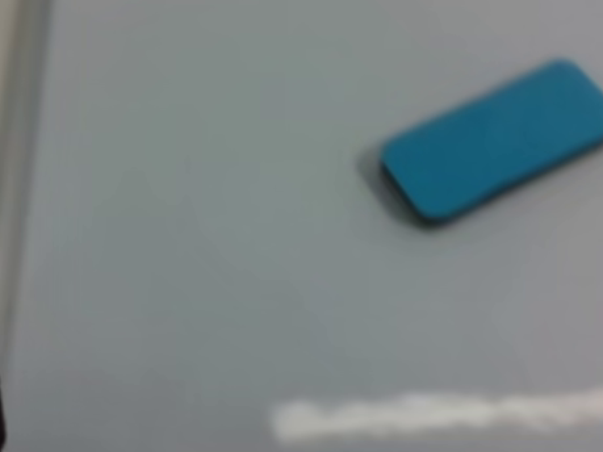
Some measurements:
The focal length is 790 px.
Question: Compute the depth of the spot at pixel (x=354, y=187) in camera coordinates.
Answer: 39.9 cm

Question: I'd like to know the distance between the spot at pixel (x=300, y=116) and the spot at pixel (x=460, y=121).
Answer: 8.5 cm

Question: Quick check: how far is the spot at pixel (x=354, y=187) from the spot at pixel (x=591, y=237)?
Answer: 11.3 cm

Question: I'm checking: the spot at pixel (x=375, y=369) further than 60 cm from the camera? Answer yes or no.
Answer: no

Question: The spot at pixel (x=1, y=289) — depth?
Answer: 39.7 cm

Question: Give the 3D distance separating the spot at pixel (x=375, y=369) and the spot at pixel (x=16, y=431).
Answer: 16.2 cm

